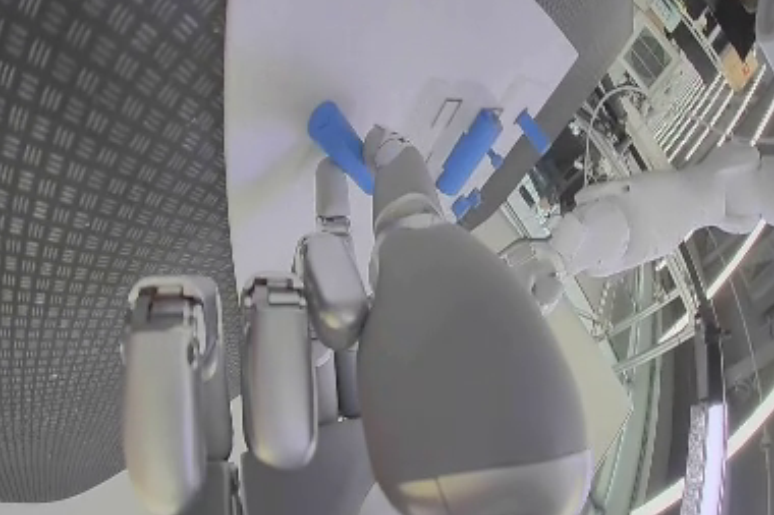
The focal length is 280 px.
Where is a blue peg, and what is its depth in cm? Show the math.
Location: (337, 145)
Edge pixels: (332, 159), (360, 136)
Size in the image = sqrt((360 - 332)^2 + (159 - 136)^2) = 36 px
True size ≈ 1.6 cm
Depth = focal length * true size / size in the image = 280 * 1.6 / 36 = 12.4 cm
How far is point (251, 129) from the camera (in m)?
0.10
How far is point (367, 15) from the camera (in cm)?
9.2
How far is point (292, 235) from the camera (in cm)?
17.0
